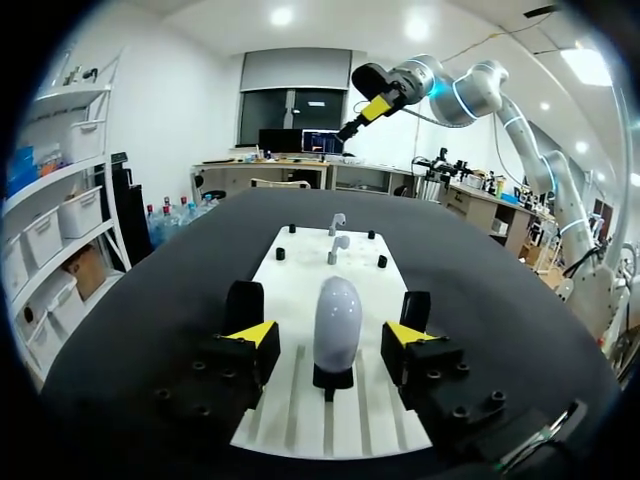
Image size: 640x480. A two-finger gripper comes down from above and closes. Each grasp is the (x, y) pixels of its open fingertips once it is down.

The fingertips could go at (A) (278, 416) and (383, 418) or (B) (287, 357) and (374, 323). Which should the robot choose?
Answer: B

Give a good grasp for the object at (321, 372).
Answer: [[292, 339], [376, 345]]

